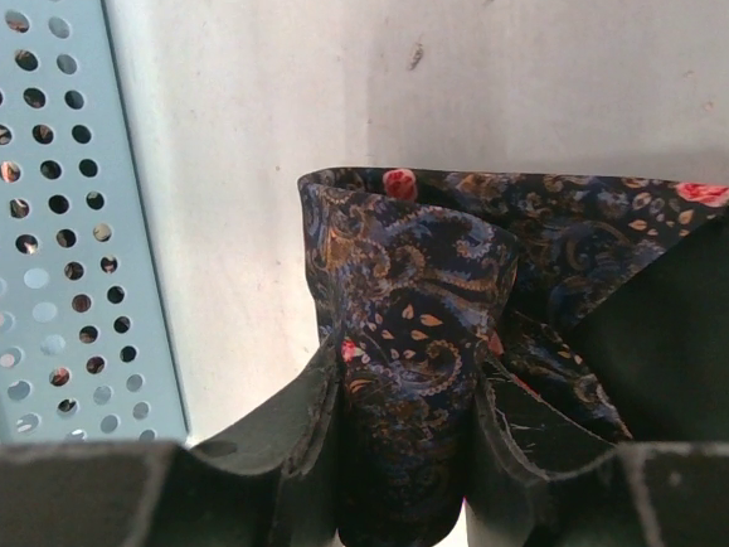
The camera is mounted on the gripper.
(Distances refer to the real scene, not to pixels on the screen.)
The estimated distance from the spot at pixel (491, 286) to the spot at pixel (131, 269) is 22.3 cm.
Looking at the spot at pixel (427, 276) and the spot at pixel (127, 206), what sits nearer the lens is the spot at pixel (427, 276).
From the look of it, the spot at pixel (491, 286) is 9.9 cm from the camera.
